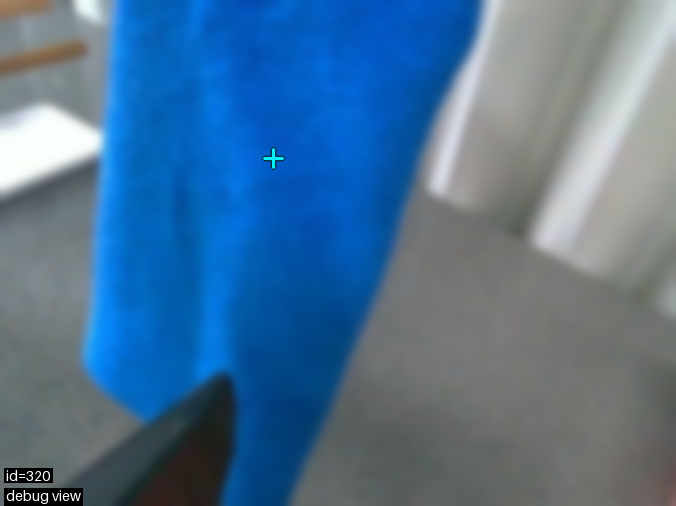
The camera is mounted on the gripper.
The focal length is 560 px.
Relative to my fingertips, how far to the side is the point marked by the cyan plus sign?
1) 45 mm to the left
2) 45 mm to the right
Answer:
1) 45 mm to the left
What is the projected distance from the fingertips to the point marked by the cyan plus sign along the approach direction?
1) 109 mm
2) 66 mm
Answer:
2) 66 mm
